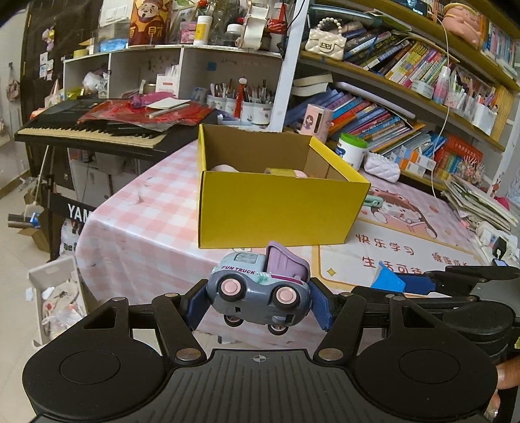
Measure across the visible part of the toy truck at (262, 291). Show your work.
Physical size: about 5.8 cm
Endpoints: (212, 306), (309, 278)
Size in the image = sqrt((309 - 212)^2 + (306 - 278)^2) = 101 px
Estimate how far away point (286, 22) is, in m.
0.63
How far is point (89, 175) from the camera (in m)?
1.08
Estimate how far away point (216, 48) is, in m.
0.69
